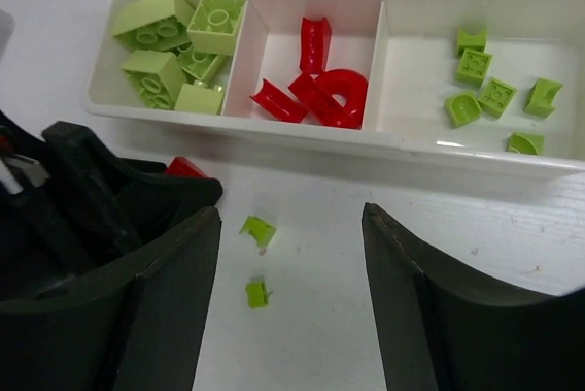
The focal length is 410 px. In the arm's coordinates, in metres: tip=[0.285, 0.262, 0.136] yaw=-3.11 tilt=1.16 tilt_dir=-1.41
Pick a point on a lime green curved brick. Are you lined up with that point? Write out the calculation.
Lime green curved brick: pixel (152, 24)
Going straight down, the gripper lands at: (348, 238)
Error right in the picture ≈ -0.112 m
Error up in the picture ≈ 0.135 m
Picture right, in the arm's axes = (cos(yaw), sin(yaw)) = (cos(-3.11), sin(-3.11)) = (-1.000, -0.032)
Picture up, in the arm's axes = (-sin(yaw), cos(yaw)) = (0.032, -1.000)
Move = error right × picture right + error up × picture up = -0.112 × (-1.000, -0.032) + 0.135 × (0.032, -1.000) = (0.116, -0.131) m
Target = tip + move = (0.285, 0.262) + (0.116, -0.131) = (0.401, 0.131) m
Distance to move = √(0.116² + (-0.131)²) = 0.175 m
Lined up (within 0.02 m)? 0.175 ≥ 0.02, so no
